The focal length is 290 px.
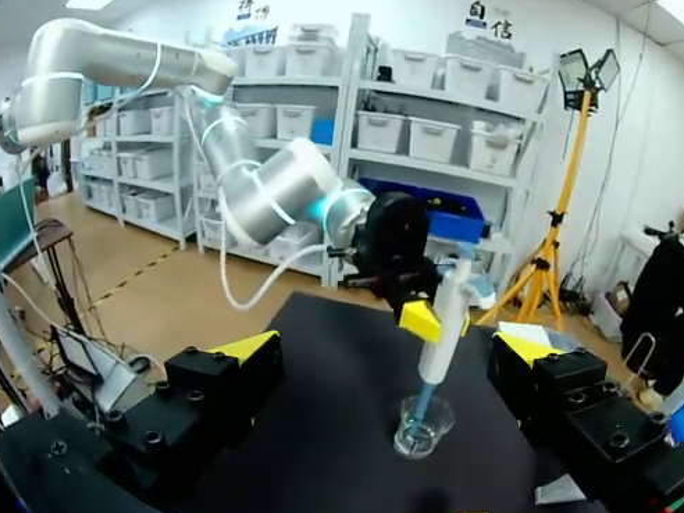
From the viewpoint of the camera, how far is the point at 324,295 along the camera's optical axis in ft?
6.512

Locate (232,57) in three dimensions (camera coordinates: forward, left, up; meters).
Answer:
(1.614, 0.832, 1.348)

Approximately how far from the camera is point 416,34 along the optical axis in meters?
1.632

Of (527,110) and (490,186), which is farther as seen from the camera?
(490,186)

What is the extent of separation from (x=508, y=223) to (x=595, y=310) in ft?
3.701

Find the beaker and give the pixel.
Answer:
(420, 435)

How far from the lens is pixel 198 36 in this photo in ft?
6.673

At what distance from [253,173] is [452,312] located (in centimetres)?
32.5

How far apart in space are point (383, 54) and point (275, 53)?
0.776 meters

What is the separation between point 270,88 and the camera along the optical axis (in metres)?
2.044

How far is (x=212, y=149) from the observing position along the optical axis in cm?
44.7

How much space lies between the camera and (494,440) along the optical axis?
13.32 inches

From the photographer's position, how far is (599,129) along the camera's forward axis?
144.3cm

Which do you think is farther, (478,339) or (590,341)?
(590,341)

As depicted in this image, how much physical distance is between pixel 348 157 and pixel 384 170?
576 mm

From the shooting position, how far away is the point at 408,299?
263 mm

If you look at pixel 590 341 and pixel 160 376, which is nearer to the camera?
pixel 160 376

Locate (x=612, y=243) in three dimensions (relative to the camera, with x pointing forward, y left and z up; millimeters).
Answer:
(1757, -2342, 55)

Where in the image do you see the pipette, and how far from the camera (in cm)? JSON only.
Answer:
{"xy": [446, 303], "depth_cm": 22.5}
